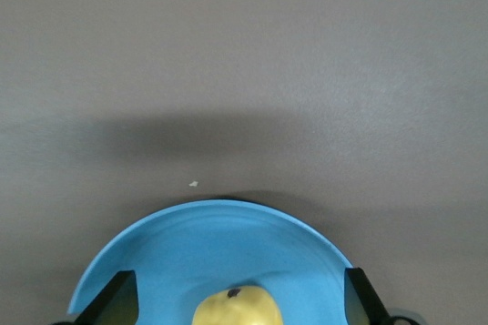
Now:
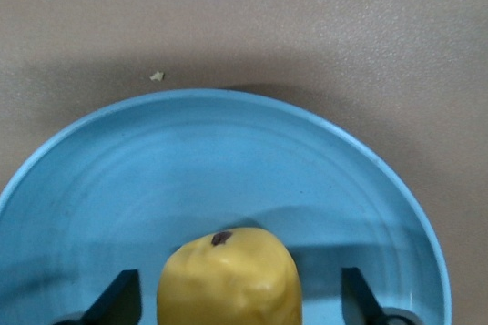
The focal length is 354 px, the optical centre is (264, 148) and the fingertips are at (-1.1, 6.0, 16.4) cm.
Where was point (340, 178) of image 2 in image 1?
[310, 255]
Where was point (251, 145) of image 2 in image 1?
[253, 230]
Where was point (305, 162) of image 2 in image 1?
[287, 242]
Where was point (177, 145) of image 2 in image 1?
[205, 229]
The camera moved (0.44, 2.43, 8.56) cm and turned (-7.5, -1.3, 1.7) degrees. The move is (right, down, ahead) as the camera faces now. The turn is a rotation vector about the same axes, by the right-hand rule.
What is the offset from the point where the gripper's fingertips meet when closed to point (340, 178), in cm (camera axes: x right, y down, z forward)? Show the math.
In image 1: (310, 255)
Lens distortion: small
Without the rotation = (310, 255) rotated by (7.5, 1.3, -1.7) degrees = (319, 205)
Shift in y = 205 − 178 = 27 px
Pixels from centre = 205 − 148 = 57 px
Depth = (focal length × move down − pixels from centre × move ahead) / shift = (354 × 2.43 − 57 × 8.56) / 27 = (860.22 − 487.92) / 27 = 372.3 / 27 = 13.8 cm
Right of the camera = (x − centre x) × depth / focal length = (340 − 264) × 13.8 / 354 = 3.0 cm
Down from the camera = (y − centre y) × depth / focal length = (178 − 148) × 13.8 / 354 = 1.2 cm
Offset = (right, down, depth) − fingertips = (3.0, 1.2, 13.8) − (-1.1, 6.0, 16.4) = (4.1, -4.8, -2.6) cm
If I closed now, would that point be between the fingertips? no
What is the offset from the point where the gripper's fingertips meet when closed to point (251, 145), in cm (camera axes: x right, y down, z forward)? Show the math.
In image 1: (253, 230)
Lens distortion: small
Without the rotation = (253, 230) rotated by (7.5, 1.3, -1.7) degrees = (263, 182)
Shift in y = 182 − 145 = 37 px
Pixels from centre = 182 − 148 = 34 px
Depth = (focal length × move down − pixels from centre × move ahead) / shift = (354 × 2.43 − 34 × 8.56) / 37 = (860.22 − 291.04) / 37 = 569.18 / 37 = 15.4 cm
Right of the camera = (x − centre x) × depth / focal length = (251 − 264) × 15.4 / 354 = -0.6 cm
Down from the camera = (y − centre y) × depth / focal length = (145 − 148) × 15.4 / 354 = -0.1 cm
Offset = (right, down, depth) − fingertips = (-0.6, -0.1, 15.4) − (-1.1, 6.0, 16.4) = (0.5, -6.1, -1.0) cm
If I closed now, would that point be between the fingertips? no
